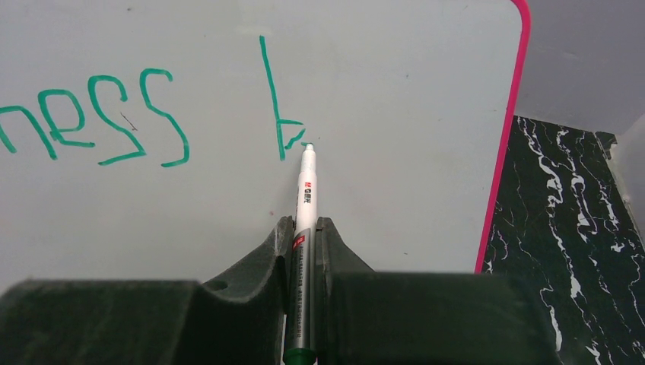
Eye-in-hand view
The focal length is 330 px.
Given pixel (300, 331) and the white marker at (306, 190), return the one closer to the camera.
pixel (300, 331)
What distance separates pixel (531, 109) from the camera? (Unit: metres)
roughly 0.554 metres
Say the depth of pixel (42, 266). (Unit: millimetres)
roughly 190 millimetres
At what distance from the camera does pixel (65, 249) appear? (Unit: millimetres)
roughly 189 millimetres
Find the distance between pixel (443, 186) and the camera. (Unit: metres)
roughly 0.228 metres
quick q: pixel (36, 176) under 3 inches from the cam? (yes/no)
no
